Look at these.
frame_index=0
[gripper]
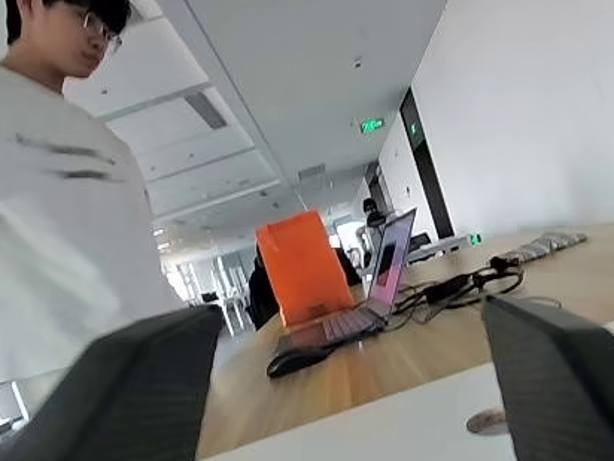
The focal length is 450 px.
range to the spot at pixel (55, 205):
88.3 centimeters.
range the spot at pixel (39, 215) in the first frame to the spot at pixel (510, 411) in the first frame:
94.3 centimeters.
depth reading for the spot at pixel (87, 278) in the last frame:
87.4 centimeters.
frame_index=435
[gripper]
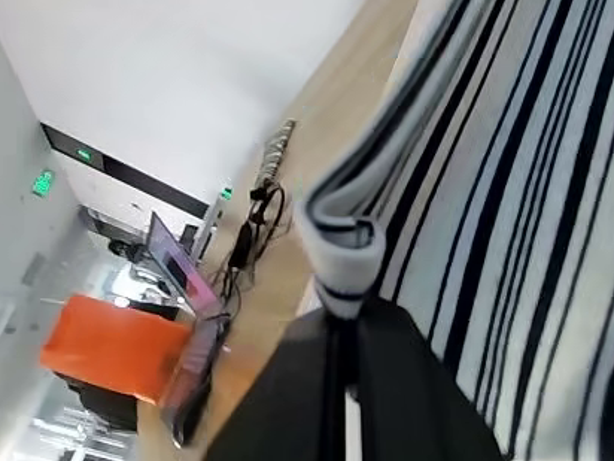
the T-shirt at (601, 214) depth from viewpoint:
15.3 centimeters.
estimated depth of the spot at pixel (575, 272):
14.5 centimeters.
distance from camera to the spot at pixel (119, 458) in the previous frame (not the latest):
5.9 centimeters.
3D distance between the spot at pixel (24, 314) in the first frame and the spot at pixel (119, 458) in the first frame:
92.8 centimeters.
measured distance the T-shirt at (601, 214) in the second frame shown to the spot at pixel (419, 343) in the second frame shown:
11.7 centimeters.
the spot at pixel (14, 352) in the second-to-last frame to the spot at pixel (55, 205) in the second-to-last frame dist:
28.5 centimeters.
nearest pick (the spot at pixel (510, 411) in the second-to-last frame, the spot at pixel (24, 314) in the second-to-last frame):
The spot at pixel (510, 411) in the second-to-last frame.
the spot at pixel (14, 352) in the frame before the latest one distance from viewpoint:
82.6 centimeters.
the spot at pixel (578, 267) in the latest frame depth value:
14.6 centimeters.
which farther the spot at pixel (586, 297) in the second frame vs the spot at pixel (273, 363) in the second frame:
The spot at pixel (586, 297) in the second frame.
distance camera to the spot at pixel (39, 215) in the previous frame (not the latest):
86.0 centimeters.
